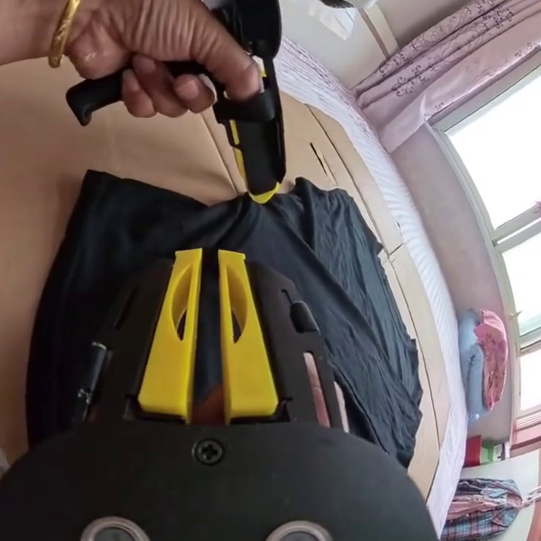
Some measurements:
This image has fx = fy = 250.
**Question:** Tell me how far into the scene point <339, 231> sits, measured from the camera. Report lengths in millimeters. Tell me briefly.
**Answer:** Point <339, 231> has a depth from the camera of 596 mm.

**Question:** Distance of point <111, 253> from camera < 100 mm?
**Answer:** no

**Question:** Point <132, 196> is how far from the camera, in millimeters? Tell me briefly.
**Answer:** Point <132, 196> sits 223 mm from the camera.

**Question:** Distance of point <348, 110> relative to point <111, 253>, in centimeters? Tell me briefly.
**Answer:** Measured point to point, point <111, 253> and point <348, 110> are 203.7 cm apart.

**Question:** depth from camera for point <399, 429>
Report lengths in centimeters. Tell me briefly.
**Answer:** The camera sees point <399, 429> at a depth of 52.4 cm.

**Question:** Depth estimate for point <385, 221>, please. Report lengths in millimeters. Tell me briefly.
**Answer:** From the lens, point <385, 221> is about 1045 mm away.

